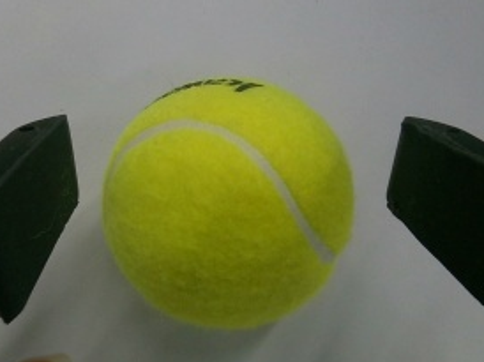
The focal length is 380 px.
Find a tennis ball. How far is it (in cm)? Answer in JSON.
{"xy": [228, 198], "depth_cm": 7.8}
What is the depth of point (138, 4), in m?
0.162
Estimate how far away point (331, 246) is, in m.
0.089
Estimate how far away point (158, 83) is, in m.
0.151
